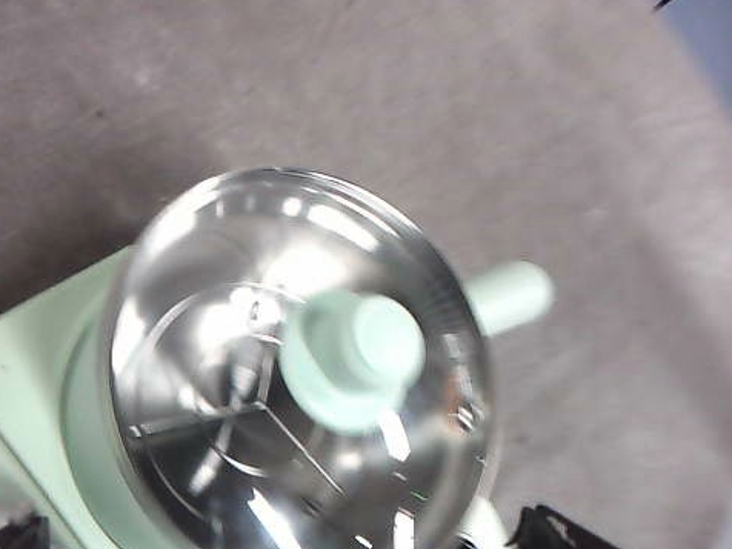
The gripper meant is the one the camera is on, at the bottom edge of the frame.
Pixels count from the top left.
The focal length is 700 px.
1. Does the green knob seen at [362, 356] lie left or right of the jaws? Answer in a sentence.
Measured against the claw, the green knob seen at [362, 356] lies right.
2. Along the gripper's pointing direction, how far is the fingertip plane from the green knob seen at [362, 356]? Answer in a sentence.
To be level with the green knob seen at [362, 356], the gripper must still advance 9.3 cm.
